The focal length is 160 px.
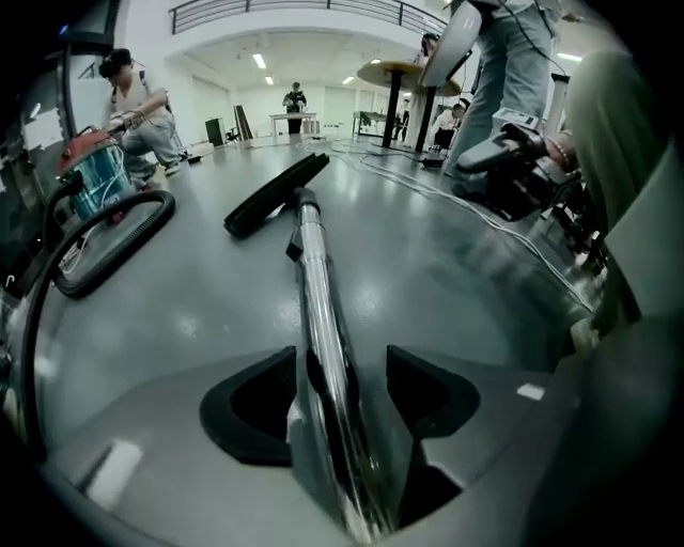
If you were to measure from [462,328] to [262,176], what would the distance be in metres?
0.654

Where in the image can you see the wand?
(316, 288)

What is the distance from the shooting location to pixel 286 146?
1.076 meters

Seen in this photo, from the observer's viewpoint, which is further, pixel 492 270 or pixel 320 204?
pixel 320 204

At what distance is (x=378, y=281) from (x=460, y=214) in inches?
14.06

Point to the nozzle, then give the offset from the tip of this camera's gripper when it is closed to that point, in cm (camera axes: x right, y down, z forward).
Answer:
(276, 192), offset (-13.3, -20.5, 17.0)

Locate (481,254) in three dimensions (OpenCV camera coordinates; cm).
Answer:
(26.1, -3.2, 24.6)

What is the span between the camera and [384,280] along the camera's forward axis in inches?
7.67

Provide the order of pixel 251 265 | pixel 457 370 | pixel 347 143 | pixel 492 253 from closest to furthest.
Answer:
pixel 457 370 → pixel 251 265 → pixel 492 253 → pixel 347 143

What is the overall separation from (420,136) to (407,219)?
71.79 inches

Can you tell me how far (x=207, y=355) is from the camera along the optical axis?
0.391 feet

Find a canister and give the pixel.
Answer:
[102, 171]

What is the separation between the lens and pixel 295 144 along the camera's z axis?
3.832 ft

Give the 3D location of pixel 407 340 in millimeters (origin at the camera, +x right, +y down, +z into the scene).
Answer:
(64, 67, 143)

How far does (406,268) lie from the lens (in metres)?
0.210

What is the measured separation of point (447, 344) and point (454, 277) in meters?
0.106

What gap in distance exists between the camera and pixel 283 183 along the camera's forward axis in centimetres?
28.7

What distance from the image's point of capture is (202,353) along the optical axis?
0.391ft

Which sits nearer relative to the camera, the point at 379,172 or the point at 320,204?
the point at 320,204

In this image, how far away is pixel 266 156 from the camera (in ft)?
2.560
